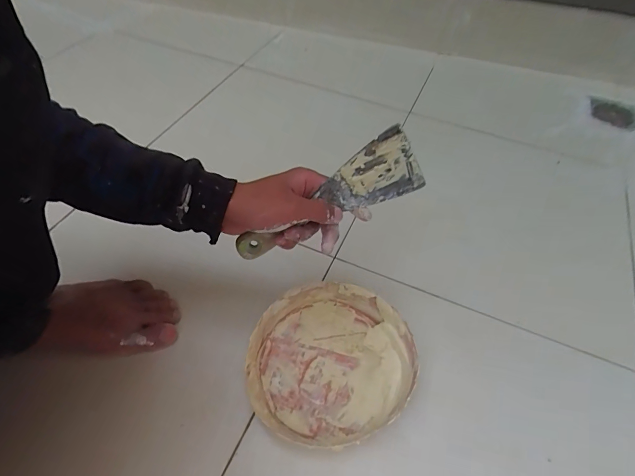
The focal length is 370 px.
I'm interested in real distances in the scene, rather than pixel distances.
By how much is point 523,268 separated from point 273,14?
86.6 cm

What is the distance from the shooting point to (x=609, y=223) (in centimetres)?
56.7

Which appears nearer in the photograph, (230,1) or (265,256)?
(265,256)

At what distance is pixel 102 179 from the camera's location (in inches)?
13.02

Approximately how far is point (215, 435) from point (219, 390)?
0.154 ft

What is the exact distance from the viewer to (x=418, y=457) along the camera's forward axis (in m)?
0.38

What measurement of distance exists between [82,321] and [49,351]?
0.04m

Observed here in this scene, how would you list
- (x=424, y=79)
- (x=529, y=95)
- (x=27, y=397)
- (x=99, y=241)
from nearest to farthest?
(x=27, y=397)
(x=99, y=241)
(x=424, y=79)
(x=529, y=95)

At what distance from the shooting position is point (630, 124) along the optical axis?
2.568 feet

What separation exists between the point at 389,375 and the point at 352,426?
0.07 m

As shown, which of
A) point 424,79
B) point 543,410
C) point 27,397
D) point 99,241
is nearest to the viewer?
point 27,397

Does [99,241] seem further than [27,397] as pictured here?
Yes

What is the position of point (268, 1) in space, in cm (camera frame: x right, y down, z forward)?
(-12.7, -60.9, 95.9)

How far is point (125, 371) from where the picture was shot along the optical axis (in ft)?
1.34

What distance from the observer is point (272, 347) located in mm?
450

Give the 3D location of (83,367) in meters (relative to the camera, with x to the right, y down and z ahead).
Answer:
(-0.250, 0.139, 0.398)

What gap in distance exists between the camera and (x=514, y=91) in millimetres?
993

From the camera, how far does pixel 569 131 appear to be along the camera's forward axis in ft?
2.51

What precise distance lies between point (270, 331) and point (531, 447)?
31.0 cm

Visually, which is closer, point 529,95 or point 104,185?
point 104,185

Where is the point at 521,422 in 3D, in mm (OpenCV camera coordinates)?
(225, 204, 411)

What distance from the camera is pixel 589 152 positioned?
28.54 inches

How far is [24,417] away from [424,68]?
92.5cm
